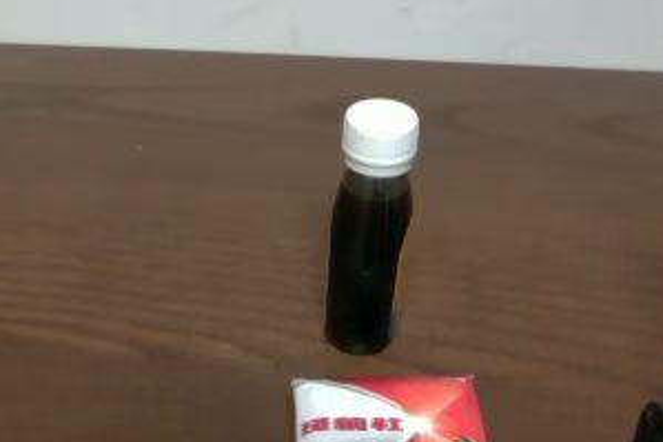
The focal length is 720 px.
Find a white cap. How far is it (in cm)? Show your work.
Position in the image: (382, 121)
Edges: (380, 98), (380, 176)
Span in the image = 176 - 98 = 78 px
Physical span ≈ 3.2 cm
Depth = focal length * physical span / span in the image = 720 * 3.2 / 78 = 29.5 cm
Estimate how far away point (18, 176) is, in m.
0.462
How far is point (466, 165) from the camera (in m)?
0.466
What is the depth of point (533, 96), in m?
0.547
